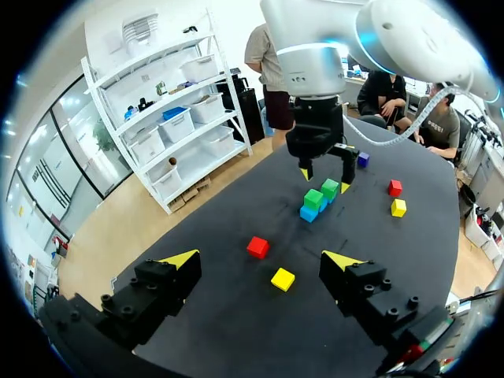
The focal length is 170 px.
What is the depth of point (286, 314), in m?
0.229
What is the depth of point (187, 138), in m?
1.309
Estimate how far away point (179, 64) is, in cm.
121.8
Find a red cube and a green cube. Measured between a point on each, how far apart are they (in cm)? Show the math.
Red cube: at (257, 247), depth: about 30.3 cm
Green cube: at (313, 197), depth: about 32.3 cm
Gap across the image: about 14.7 cm
Depth gap = 32.3 - 30.3 = 2.0 cm
Distance = sqrt(gap across the image^2 + depth gap^2) = sqrt(14.7^2 + 2.0^2) = 14.8 cm
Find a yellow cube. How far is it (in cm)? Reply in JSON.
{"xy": [282, 279], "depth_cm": 25.1}
